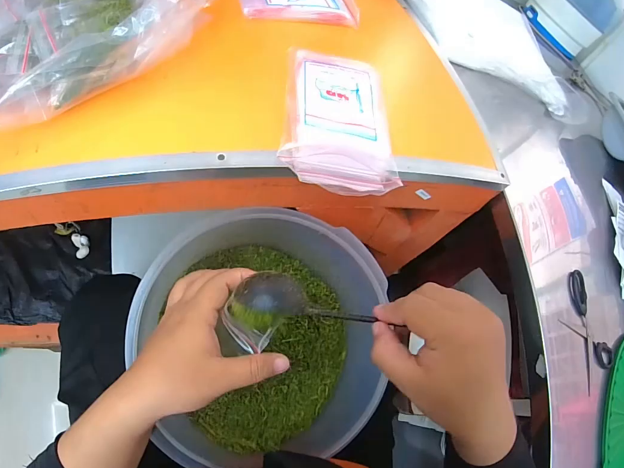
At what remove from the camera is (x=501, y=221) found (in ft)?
1.306

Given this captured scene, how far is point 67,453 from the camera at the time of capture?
18.8 centimetres

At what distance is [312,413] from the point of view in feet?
1.243

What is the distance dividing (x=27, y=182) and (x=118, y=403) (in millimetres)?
187

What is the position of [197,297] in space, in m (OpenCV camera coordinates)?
(-0.078, 0.043, 0.241)

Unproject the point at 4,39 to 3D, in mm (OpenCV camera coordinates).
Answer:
(-239, -184, 199)

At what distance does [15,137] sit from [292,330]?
0.361 metres

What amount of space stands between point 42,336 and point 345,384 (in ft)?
2.645

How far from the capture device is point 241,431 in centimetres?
34.3

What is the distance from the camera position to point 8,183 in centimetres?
22.0

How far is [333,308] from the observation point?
42.9 cm

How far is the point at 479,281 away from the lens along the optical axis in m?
0.580

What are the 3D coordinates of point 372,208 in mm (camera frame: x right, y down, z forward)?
(65, -27, 387)

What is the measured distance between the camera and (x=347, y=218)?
386mm

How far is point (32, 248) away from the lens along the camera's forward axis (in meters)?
0.841
